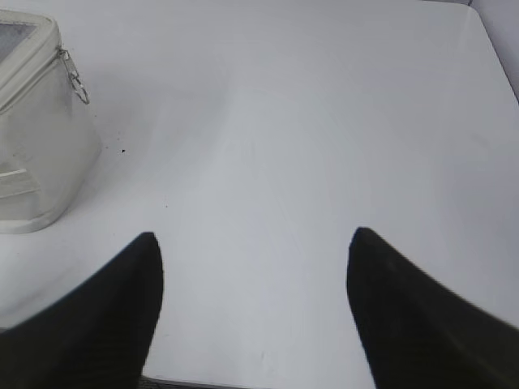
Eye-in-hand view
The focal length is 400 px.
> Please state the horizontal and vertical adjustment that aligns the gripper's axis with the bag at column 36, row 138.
left 17.4 cm, then down 3.0 cm
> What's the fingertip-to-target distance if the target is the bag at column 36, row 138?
27.8 cm
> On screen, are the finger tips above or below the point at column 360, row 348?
above
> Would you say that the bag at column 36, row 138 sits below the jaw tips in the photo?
no
